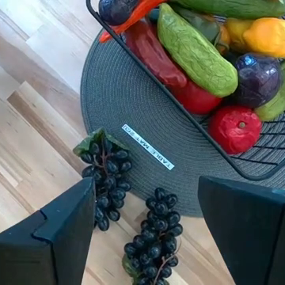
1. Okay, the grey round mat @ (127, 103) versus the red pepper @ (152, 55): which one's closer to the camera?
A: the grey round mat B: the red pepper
B
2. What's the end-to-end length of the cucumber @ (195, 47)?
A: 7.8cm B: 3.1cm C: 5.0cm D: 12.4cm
D
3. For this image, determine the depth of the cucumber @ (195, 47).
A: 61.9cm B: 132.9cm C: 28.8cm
C
